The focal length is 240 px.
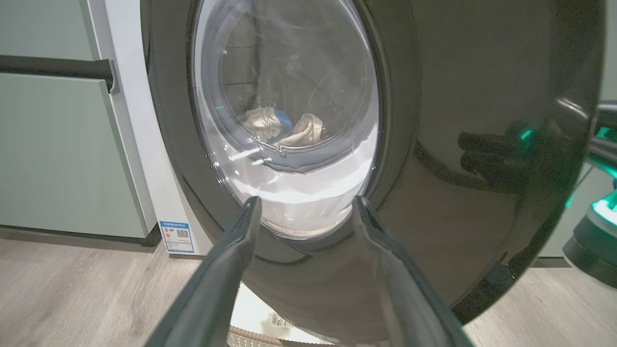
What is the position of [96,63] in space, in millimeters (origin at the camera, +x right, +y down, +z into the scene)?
(-338, -170, 360)

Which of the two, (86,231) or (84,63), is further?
(86,231)

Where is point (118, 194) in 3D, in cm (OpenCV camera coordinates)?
(-40.8, 5.6, 49.8)

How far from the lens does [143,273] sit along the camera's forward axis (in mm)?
593

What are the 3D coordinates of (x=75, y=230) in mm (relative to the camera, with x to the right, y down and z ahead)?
(-567, 149, 549)

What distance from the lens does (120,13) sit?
321 millimetres

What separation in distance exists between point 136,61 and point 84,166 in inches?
10.14

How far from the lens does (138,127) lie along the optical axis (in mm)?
418

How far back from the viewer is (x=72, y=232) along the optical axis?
1.932 ft

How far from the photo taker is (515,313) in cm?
60.9

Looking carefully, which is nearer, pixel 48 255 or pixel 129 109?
pixel 129 109

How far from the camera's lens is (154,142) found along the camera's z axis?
1.418 feet

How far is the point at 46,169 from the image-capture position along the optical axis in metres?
0.451

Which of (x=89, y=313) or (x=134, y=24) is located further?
(x=89, y=313)

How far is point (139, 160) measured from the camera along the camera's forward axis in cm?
46.9

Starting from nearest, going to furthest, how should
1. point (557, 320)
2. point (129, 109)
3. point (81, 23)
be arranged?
1. point (81, 23)
2. point (129, 109)
3. point (557, 320)

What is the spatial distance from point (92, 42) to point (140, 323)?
554 mm

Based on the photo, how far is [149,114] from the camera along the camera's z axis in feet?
1.340

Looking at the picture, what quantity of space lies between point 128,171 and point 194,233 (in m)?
0.202

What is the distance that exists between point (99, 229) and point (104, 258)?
126 millimetres

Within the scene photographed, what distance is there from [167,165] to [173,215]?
13.2 centimetres

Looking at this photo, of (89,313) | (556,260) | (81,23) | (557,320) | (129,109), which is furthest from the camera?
(556,260)

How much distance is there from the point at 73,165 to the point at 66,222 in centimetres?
19.0
